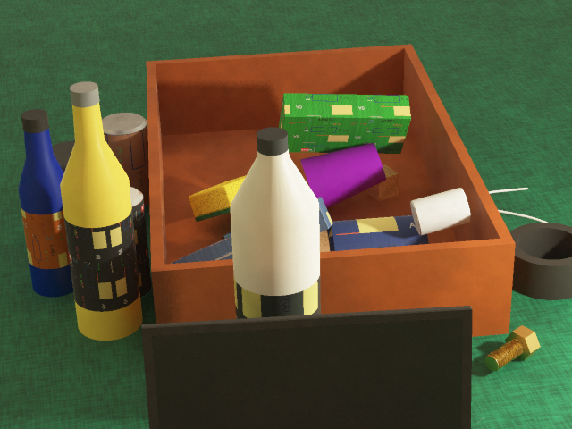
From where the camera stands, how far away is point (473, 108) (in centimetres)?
199.9

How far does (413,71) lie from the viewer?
185.0 cm

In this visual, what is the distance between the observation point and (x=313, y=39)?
2274mm

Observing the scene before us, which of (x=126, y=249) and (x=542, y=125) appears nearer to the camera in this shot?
(x=126, y=249)

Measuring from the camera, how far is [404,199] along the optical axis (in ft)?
5.70

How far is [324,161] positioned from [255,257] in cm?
46.0

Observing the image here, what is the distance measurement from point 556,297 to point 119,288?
1.695 feet

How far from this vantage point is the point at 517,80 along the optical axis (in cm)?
208.9

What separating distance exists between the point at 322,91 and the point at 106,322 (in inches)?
24.53

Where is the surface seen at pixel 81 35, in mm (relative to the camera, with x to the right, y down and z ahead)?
(-373, -328, 2324)

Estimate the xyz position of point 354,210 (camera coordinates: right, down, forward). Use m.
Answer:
(0.092, -0.005, 1.715)

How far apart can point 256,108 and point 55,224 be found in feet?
1.68

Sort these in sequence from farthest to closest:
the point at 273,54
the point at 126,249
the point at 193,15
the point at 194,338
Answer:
the point at 193,15 > the point at 273,54 > the point at 126,249 > the point at 194,338

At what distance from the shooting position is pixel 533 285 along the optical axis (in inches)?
59.58

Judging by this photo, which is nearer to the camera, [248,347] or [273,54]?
[248,347]

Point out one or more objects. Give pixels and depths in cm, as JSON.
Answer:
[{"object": "bottle", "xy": [99, 227], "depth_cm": 139.4}]

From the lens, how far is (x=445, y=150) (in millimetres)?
1667

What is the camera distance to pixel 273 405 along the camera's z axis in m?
1.18
